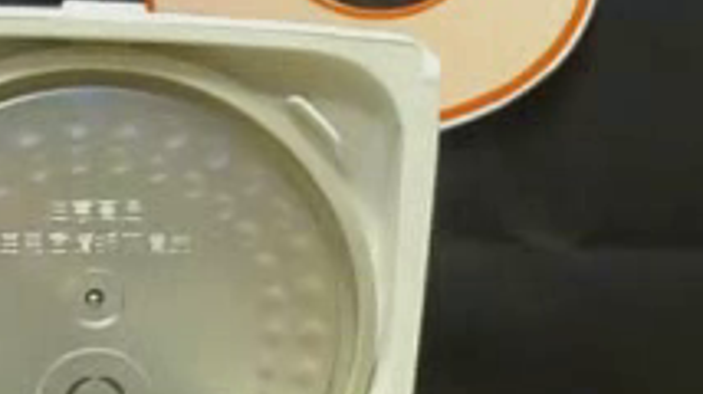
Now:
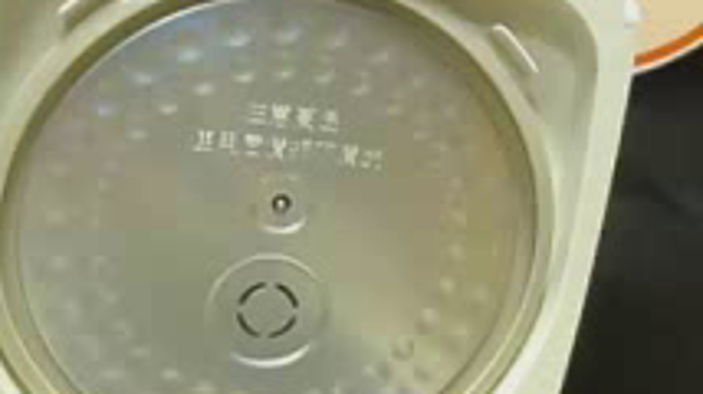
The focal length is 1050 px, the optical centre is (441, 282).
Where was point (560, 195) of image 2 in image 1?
[378, 260]
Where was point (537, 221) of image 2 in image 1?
[357, 289]
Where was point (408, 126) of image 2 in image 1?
[212, 208]
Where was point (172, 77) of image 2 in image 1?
out of view
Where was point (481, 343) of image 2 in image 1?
out of view
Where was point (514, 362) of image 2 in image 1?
out of view
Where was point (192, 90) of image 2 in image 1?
out of view
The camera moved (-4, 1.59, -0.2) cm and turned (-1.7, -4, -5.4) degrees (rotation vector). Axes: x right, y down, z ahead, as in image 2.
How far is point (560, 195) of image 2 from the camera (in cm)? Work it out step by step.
In image 1: (378, 260)
Lens distortion: too large to triangulate
Estimated depth ~ 39.7 cm
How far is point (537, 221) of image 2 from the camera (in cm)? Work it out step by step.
In image 1: (357, 289)
Lens distortion: too large to triangulate
Estimated depth ~ 39.7 cm
